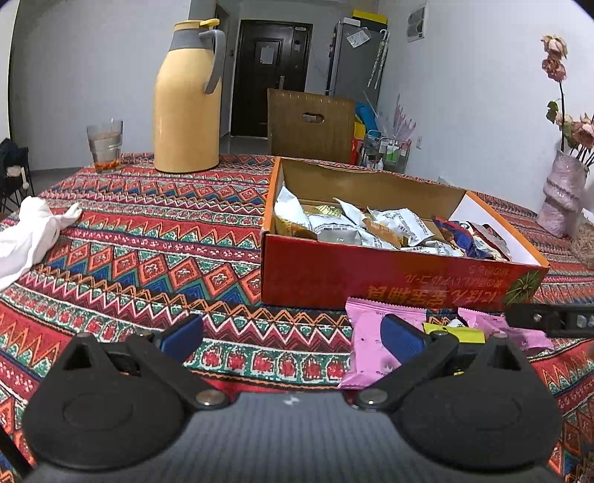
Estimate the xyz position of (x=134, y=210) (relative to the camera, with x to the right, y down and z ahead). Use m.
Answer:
(-0.226, -0.054, 0.347)

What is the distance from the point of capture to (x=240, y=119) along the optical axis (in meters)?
4.296

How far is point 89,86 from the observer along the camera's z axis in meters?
1.943

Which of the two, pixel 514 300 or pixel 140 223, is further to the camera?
pixel 140 223

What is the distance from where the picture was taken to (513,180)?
0.847 metres

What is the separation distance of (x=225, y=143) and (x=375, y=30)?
8.625 ft

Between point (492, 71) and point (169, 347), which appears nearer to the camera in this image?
point (169, 347)

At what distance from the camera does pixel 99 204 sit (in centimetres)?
35.3

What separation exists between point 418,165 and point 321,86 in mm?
3110

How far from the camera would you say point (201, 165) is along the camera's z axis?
50.3cm

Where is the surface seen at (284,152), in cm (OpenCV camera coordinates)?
(-3.2, -38.8, 108.4)

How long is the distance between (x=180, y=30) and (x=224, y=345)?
0.531 metres

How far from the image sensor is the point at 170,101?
0.418 metres

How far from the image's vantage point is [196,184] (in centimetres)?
44.8

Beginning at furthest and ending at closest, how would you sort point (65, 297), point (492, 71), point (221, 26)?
point (221, 26), point (492, 71), point (65, 297)

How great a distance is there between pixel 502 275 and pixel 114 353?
299 millimetres

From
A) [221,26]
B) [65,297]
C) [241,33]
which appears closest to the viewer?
[65,297]

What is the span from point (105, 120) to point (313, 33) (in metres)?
3.374

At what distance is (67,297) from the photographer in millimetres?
195

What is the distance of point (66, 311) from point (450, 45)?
202.7 cm

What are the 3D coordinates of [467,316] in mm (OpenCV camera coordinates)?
(169, 66, 224)

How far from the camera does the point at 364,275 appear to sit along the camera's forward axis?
210 millimetres

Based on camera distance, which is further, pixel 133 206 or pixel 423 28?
pixel 423 28
